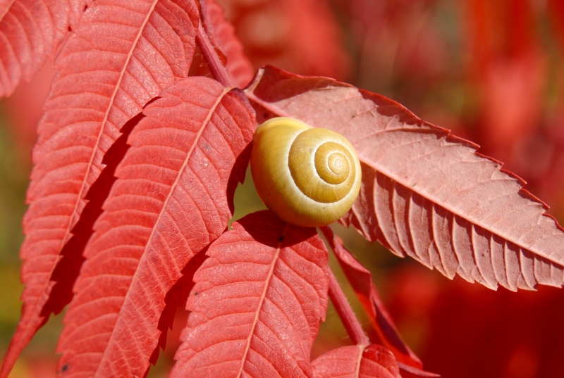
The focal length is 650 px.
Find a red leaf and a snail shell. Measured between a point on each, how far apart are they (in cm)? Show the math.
Red leaf: pixel (256, 303), depth: about 9.9 cm
Snail shell: pixel (304, 172), depth: about 10.7 cm
Difference in the image plane: about 2.1 cm
Depth difference = 10.7 - 9.9 = 0.8 cm
Total distance = sqrt(difference in the image plane^2 + depth difference^2) = sqrt(2.1^2 + 0.8^2) = 2.2 cm
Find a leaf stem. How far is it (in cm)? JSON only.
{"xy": [346, 312], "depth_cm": 11.2}
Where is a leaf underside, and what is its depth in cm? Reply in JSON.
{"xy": [371, 302], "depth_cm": 11.5}
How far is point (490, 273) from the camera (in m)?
0.106
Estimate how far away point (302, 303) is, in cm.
10.1
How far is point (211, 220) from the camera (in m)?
0.100
